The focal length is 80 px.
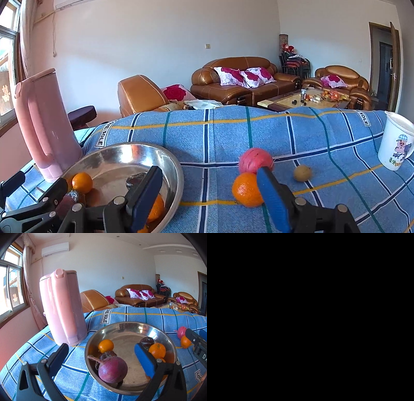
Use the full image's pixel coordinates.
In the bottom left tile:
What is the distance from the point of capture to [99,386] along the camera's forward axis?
118mm

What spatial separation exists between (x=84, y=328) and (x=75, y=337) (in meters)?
0.05

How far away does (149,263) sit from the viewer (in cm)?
259.0

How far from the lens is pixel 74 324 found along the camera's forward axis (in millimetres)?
162

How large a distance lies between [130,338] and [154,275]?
4519mm

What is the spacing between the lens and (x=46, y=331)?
0.28 meters

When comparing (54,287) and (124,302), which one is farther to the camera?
(124,302)

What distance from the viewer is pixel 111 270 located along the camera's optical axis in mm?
2167

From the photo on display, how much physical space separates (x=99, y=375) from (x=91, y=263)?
2.53 meters

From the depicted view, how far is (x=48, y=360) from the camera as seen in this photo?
0.06 m

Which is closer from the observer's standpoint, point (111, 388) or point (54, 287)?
point (111, 388)

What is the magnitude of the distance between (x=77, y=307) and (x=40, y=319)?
82.51 inches

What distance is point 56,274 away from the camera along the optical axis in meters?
0.11

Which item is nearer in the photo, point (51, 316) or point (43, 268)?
point (51, 316)

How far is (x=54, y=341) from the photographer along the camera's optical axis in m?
0.26

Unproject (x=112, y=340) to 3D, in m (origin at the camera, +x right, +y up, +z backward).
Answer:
(0.036, -0.061, -0.240)

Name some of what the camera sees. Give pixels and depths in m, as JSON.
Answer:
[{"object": "purple round root", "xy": [112, 370], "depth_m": 0.100}, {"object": "tall pink kettle", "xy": [62, 310], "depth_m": 0.135}, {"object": "steel bowl", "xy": [129, 324], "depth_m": 0.259}]

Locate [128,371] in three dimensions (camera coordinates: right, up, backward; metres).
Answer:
(0.060, -0.111, -0.144)
